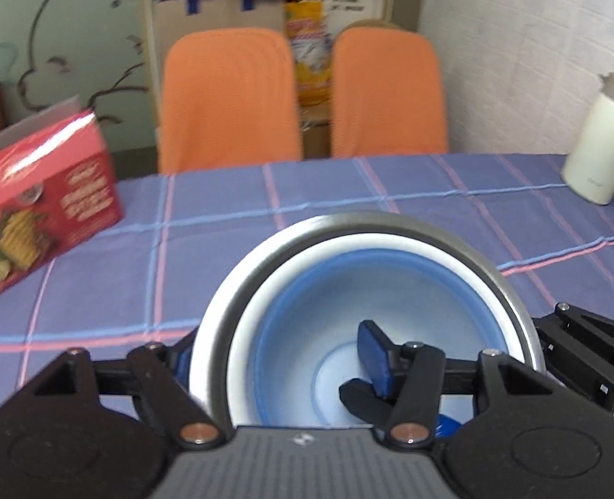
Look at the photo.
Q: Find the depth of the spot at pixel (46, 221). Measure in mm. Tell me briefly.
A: The spot at pixel (46, 221) sits 359 millimetres from the camera.
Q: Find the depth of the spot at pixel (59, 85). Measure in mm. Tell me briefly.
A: The spot at pixel (59, 85) sits 1139 millimetres from the camera.
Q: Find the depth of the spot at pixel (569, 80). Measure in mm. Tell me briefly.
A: The spot at pixel (569, 80) sits 650 millimetres from the camera.
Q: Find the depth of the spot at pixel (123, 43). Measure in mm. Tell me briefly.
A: The spot at pixel (123, 43) sits 1116 millimetres from the camera.
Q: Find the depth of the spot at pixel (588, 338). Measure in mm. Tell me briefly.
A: The spot at pixel (588, 338) sits 131 millimetres from the camera.
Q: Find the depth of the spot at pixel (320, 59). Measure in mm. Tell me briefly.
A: The spot at pixel (320, 59) sits 1203 millimetres from the camera.
